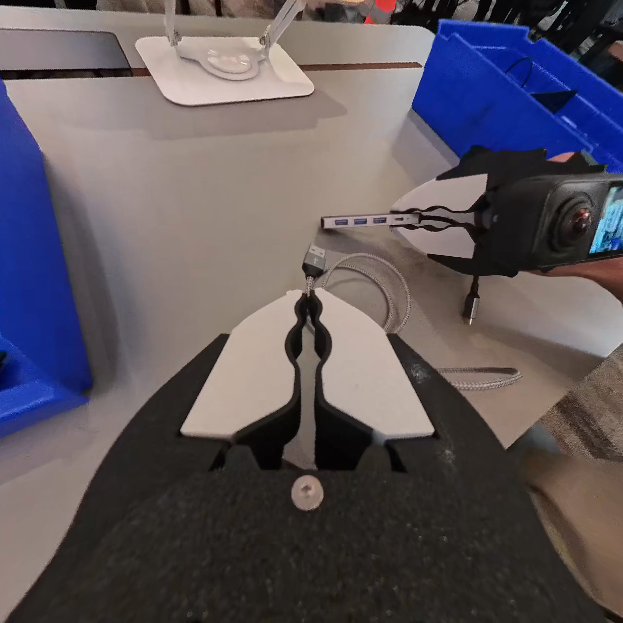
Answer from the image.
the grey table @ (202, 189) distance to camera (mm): 284
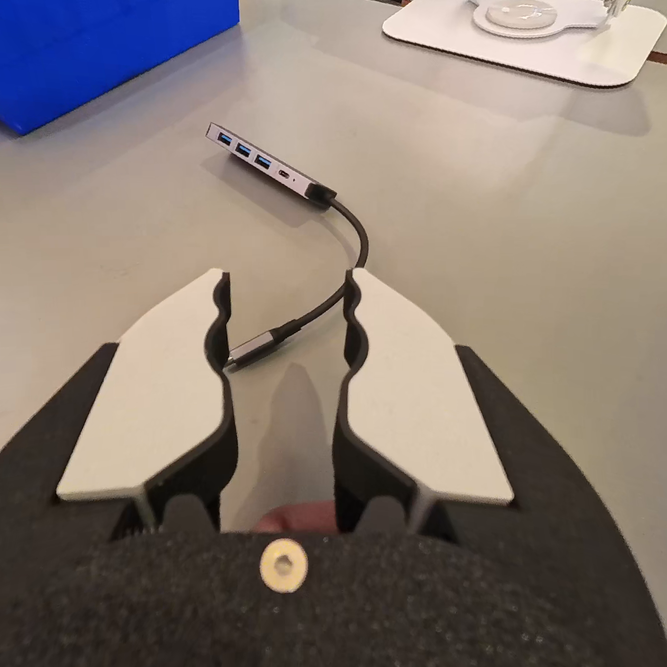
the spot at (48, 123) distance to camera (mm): 288
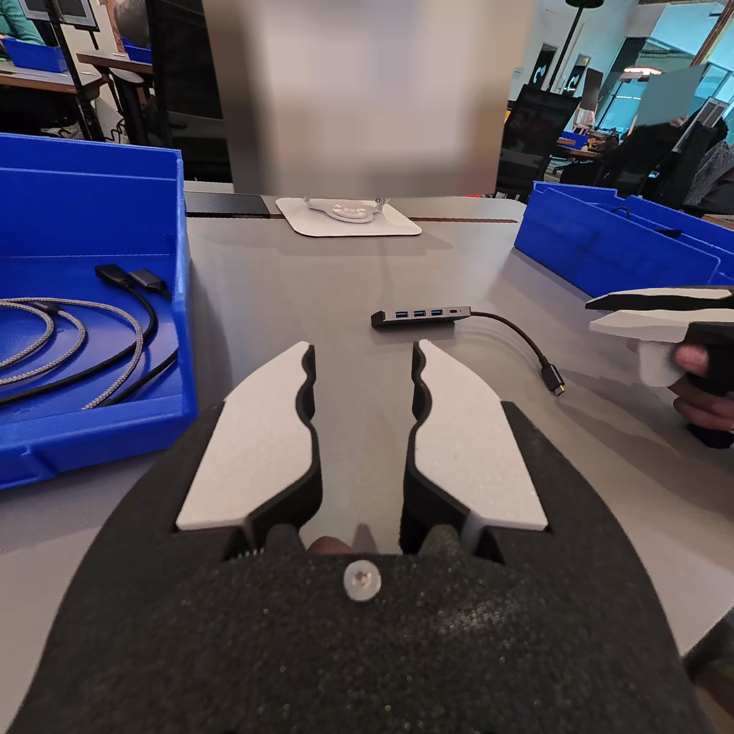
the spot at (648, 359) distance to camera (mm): 234
